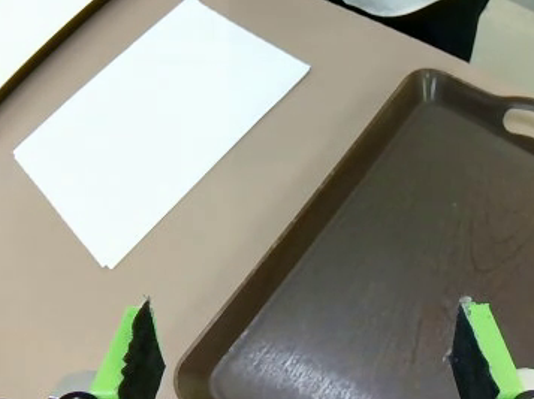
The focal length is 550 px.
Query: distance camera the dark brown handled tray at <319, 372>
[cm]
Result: 42.5 cm
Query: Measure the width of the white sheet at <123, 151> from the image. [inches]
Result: 12.1 in
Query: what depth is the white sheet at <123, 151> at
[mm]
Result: 605 mm
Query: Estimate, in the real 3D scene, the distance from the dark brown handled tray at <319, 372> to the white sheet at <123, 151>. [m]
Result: 0.336 m
